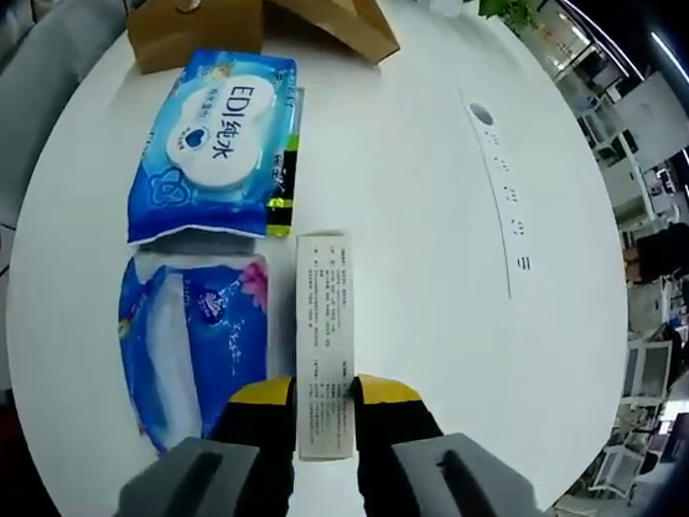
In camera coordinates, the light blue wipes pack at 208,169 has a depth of 6 inches.
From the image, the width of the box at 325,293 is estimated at 1 inch.
